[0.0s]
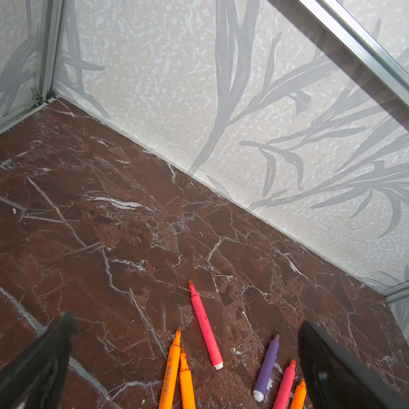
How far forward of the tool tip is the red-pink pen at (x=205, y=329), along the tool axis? 0.17 m
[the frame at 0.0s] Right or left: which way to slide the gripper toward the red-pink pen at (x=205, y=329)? Right
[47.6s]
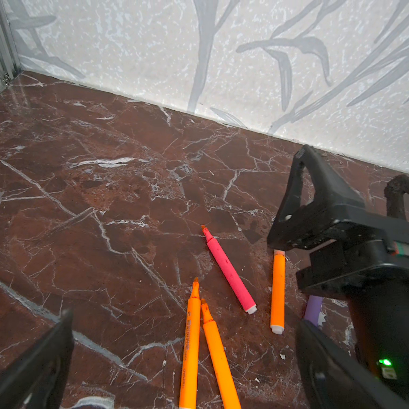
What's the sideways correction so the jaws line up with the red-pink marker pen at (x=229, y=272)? Right 0.06 m
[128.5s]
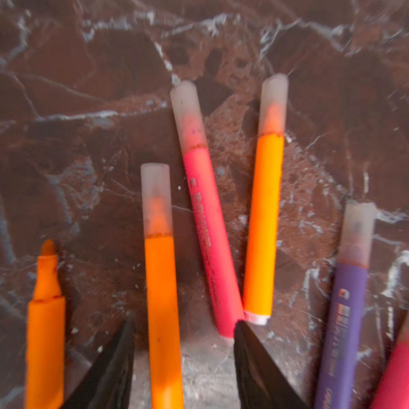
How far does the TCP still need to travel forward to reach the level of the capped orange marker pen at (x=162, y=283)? 0.02 m
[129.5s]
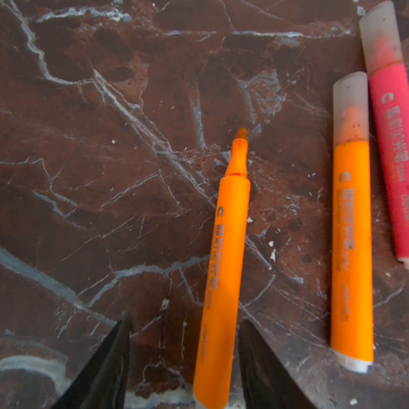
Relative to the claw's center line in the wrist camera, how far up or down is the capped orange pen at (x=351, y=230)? Up 0.03 m
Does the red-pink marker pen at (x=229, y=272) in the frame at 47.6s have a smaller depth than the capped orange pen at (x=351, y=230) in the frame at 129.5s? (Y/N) N
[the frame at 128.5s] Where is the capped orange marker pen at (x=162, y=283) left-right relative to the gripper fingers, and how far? Left 0.01 m
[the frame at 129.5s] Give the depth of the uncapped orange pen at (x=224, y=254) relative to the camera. 0.10 m
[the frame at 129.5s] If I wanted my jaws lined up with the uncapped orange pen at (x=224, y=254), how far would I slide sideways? Right 0.02 m
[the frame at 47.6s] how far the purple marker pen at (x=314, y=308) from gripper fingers 0.27 m
